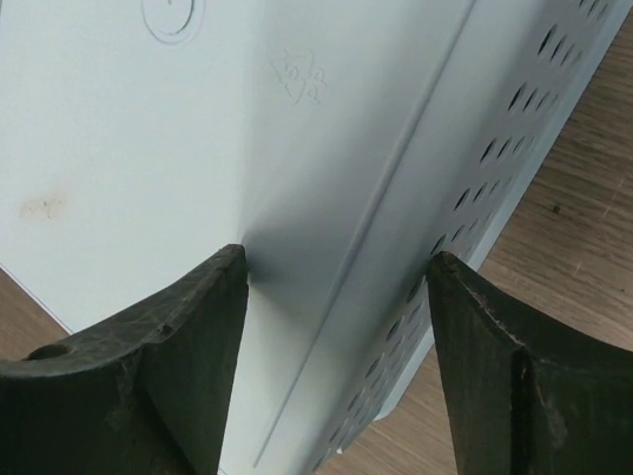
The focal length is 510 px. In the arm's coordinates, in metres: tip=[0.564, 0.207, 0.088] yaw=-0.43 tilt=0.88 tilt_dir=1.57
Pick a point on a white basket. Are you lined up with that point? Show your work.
White basket: at (251, 68)
Where the gripper would land if lowered straight down: (337, 261)
Error right in the image: about -0.016 m
Error up in the image: about 0.054 m
Image right, in the arm's axes = (cos(yaw), sin(yaw)) = (cos(-0.43), sin(-0.43)) = (0.909, -0.417)
Image up, in the arm's axes = (-sin(yaw), cos(yaw)) = (0.417, 0.909)
Move = error right * image right + error up * image up = -0.016 * (0.909, -0.417) + 0.054 * (0.417, 0.909) = (0.008, 0.056) m
Target = tip + move = (0.564, 0.207) + (0.008, 0.056) = (0.572, 0.263) m
Length of the move = sqrt(0.008^2 + 0.056^2) = 0.057 m
Lined up (within 0.02 m)? 0.057 >= 0.02, so no
